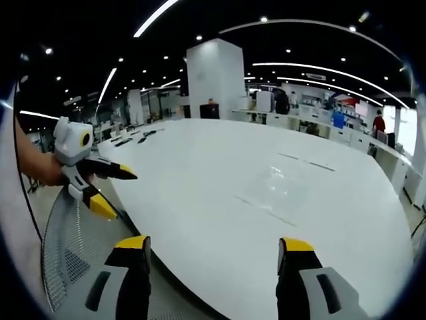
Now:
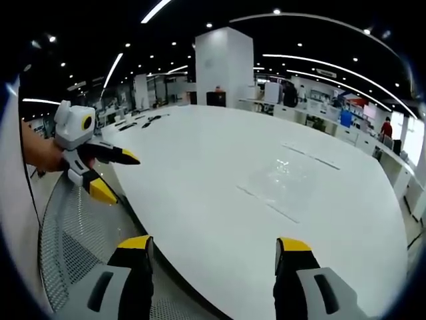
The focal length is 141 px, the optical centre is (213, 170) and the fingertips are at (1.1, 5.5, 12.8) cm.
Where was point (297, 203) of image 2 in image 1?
[294, 207]
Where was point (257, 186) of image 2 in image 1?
[253, 194]
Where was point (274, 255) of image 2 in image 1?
[277, 255]
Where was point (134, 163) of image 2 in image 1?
[131, 178]
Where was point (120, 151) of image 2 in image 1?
[117, 167]
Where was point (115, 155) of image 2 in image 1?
[113, 170]
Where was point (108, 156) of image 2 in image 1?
[106, 171]
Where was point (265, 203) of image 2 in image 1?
[261, 210]
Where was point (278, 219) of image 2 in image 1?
[275, 224]
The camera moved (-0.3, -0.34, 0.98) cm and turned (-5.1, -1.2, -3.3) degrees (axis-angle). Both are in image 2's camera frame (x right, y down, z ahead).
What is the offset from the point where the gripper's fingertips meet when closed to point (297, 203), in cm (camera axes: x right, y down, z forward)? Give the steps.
Same point in image 1: (294, 207)
Lens distortion: too large to triangulate
Depth ≈ 27.7 cm
Right of the camera ≈ 19.3 cm
Down from the camera ≈ 7.5 cm
From the fingertips = (right, down, depth) − fingertips = (19.3, 7.5, 27.7) − (1.1, 5.5, 12.8) = (18.2, 2.0, 14.9) cm
If I closed now, would that point be between the fingertips? no
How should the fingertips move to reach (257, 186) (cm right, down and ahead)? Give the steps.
Same point in image 1: (253, 194)
Lens distortion: small
With the camera's turn undone = (253, 194) rotated by (5.1, 1.2, 3.3) degrees = (255, 184)
Shift in x = 255 − 257 = -2 px, too small to triangulate
Depth ≈ 33.6 cm
Right of the camera ≈ 10.8 cm
Down from the camera ≈ 3.8 cm
From the fingertips = (right, down, depth) − fingertips = (10.8, 3.8, 33.6) − (1.1, 5.5, 12.8) = (9.7, -1.7, 20.8) cm
If I closed now, would that point be between the fingertips? no
